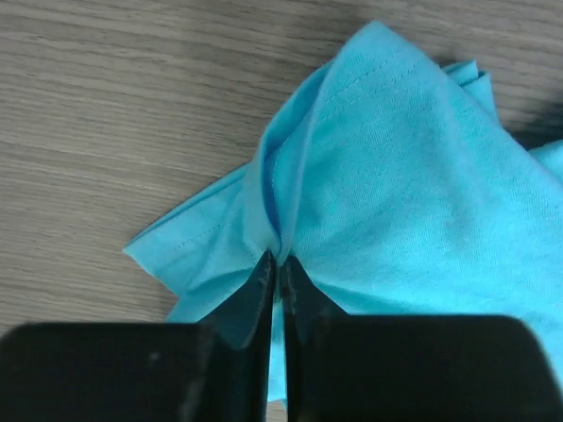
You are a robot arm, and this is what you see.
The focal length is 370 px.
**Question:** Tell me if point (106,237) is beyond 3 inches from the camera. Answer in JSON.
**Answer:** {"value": true}

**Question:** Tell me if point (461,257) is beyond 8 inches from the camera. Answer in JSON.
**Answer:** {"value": false}

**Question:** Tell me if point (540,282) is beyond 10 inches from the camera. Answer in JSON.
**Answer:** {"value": false}

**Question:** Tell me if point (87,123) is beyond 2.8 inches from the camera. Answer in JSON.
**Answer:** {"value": true}

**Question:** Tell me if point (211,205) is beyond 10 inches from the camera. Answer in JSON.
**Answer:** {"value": false}

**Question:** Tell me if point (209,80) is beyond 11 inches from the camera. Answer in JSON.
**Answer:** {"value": false}

